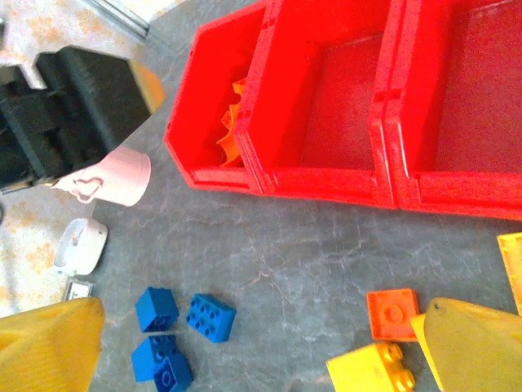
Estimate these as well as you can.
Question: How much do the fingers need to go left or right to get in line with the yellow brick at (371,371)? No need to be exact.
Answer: Right: 7 cm

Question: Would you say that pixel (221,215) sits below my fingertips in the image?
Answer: No

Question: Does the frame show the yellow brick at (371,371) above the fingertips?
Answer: No

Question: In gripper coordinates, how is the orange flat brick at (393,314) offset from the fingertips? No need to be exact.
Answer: Right: 9 cm, down: 10 cm, forward: 9 cm

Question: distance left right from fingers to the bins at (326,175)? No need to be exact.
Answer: Right: 5 cm

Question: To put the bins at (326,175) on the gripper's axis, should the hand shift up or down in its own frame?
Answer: Down

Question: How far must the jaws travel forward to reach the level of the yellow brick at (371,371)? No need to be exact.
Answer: About 6 cm

